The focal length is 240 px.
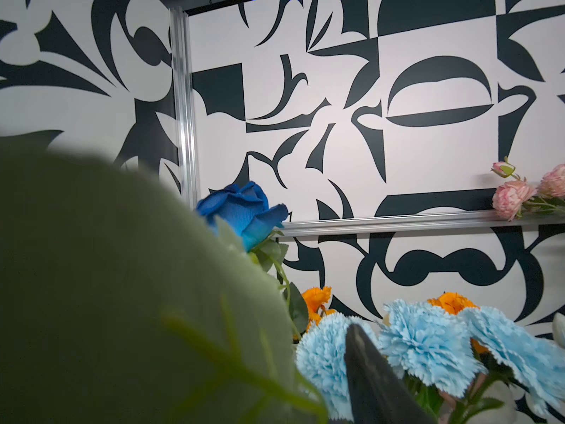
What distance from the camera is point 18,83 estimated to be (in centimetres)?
31.5

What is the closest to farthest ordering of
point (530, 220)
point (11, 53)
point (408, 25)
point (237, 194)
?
point (237, 194) → point (11, 53) → point (530, 220) → point (408, 25)

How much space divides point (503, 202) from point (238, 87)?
611mm

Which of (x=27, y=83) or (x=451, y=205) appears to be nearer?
(x=27, y=83)

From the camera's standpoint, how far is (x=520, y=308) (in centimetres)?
49.4

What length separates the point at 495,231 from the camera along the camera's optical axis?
0.496 meters

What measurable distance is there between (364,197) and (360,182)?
3.5 cm

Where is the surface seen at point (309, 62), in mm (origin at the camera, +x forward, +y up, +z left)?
(550, 334, -66)

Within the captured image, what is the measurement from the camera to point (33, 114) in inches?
12.97

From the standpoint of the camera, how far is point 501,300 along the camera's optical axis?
1.646 feet

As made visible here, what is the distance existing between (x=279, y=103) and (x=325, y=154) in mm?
163

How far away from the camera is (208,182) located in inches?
24.64

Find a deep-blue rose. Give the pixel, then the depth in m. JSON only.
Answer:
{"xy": [244, 213], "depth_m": 0.156}

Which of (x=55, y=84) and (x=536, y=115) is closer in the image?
(x=55, y=84)

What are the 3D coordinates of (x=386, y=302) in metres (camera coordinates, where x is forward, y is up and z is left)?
(0.554, -0.199, -0.245)

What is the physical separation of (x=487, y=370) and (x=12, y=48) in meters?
0.591

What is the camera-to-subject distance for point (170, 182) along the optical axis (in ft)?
1.890

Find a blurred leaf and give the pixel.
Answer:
(93, 294)

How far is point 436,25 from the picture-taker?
19.10 inches
